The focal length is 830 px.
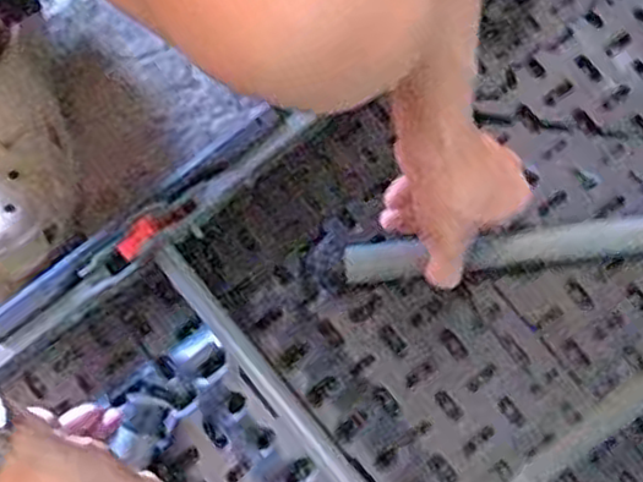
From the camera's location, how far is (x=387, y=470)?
22.18 inches

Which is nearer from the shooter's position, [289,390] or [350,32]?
[350,32]

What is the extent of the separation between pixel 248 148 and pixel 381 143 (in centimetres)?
9.6

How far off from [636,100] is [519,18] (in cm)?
10.8

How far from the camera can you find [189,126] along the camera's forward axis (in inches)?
25.71

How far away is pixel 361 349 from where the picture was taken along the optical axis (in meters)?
0.585

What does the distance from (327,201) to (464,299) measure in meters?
0.121

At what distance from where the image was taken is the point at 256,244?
1.979ft

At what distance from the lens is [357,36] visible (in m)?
0.267

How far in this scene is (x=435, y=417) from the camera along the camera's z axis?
57.0cm

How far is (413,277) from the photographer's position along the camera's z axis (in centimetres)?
58.9

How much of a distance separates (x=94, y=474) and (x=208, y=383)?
0.108m

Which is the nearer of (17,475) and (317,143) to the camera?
(17,475)

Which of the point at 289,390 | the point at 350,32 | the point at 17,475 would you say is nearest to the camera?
the point at 350,32

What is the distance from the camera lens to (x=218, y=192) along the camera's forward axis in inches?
23.69

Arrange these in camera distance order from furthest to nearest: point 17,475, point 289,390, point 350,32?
point 289,390 → point 17,475 → point 350,32

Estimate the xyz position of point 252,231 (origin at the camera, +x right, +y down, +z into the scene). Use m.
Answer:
(-0.048, -0.007, 0.604)

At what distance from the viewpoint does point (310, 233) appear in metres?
0.603

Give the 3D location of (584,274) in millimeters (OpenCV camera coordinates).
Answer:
(186, 24, 572)

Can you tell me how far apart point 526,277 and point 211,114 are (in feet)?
0.879

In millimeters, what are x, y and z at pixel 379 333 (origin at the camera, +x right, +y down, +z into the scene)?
(41, 65, 586)

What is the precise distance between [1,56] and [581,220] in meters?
0.432

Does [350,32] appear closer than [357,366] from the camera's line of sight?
Yes
